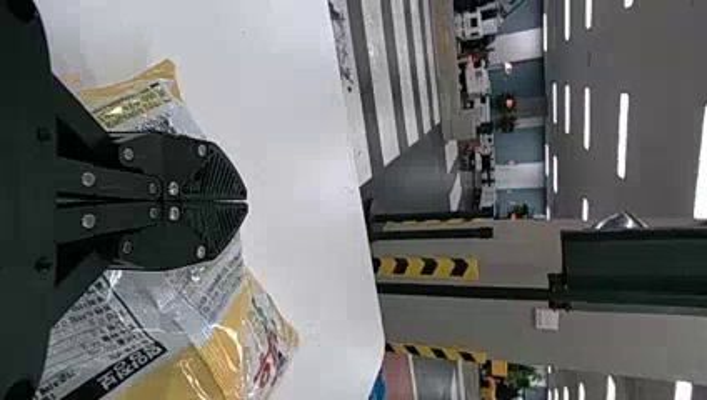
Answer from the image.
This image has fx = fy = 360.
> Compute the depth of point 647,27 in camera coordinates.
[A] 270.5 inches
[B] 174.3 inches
B
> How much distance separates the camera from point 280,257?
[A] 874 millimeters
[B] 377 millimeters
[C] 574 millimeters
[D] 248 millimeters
B
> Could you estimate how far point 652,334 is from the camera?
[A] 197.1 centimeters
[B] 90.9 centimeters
A
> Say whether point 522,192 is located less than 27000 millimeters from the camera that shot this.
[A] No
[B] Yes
B
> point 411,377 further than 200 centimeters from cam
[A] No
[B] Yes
B
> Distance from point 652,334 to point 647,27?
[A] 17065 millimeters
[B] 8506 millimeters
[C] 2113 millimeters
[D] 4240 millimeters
D
